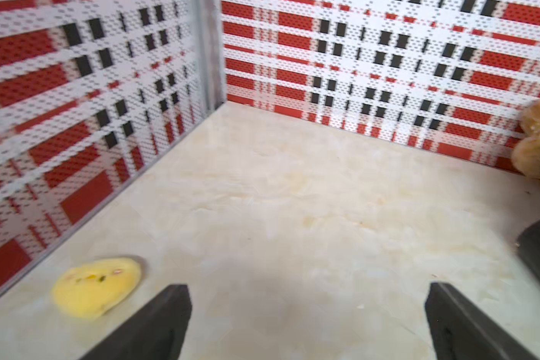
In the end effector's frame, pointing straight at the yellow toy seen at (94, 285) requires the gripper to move down.
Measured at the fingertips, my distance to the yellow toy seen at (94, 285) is 23.6 centimetres.
